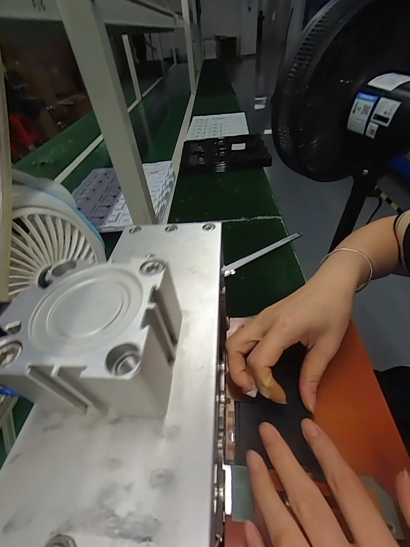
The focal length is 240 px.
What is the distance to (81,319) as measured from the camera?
88mm

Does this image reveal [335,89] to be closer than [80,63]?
No

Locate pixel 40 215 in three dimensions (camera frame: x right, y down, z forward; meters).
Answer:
(-0.205, -0.072, 0.304)

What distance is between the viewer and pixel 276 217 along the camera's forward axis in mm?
613

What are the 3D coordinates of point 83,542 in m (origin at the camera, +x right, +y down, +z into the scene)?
(-0.038, 0.084, 0.076)

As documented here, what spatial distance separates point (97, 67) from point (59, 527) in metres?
0.453

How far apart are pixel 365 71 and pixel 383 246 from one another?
409mm

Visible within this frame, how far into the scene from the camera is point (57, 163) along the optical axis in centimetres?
106.9

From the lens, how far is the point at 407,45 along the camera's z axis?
1.506 ft

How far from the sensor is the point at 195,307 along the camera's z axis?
13.7cm

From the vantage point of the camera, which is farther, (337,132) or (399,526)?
(337,132)

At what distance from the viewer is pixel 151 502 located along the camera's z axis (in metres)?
0.081

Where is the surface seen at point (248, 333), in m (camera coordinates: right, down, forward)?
(0.039, 0.053, 0.217)

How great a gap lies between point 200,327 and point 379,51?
0.636 meters

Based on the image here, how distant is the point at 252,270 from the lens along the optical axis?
489mm

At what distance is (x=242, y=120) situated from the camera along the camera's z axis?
1.265 metres

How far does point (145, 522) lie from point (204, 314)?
8.1cm

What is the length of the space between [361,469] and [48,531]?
0.205 m

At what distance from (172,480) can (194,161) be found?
91.5 centimetres

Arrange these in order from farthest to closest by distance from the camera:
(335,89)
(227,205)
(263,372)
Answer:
(227,205) > (335,89) > (263,372)

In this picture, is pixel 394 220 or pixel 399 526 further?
pixel 394 220

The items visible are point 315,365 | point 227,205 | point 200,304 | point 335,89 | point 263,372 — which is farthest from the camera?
point 227,205

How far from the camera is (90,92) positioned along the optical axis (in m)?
0.353
